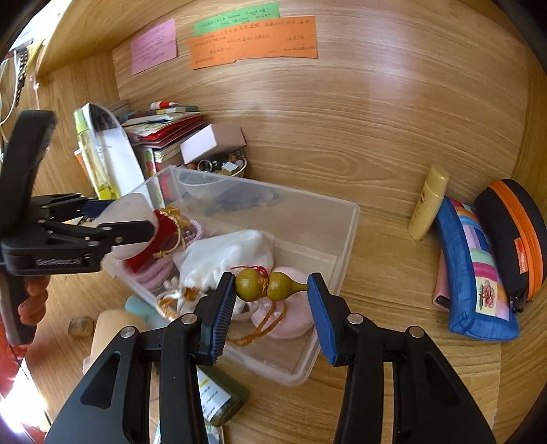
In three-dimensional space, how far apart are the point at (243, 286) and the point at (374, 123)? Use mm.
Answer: approximately 248 mm
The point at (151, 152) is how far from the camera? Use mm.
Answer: approximately 265 mm
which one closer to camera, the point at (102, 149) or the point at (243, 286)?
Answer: the point at (243, 286)
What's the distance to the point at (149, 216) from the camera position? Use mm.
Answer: approximately 174 mm
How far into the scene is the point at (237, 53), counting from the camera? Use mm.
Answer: approximately 224 mm
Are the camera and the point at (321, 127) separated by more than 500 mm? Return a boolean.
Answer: false
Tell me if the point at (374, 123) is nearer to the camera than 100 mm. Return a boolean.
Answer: false
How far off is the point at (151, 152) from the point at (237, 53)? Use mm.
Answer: approximately 194 mm
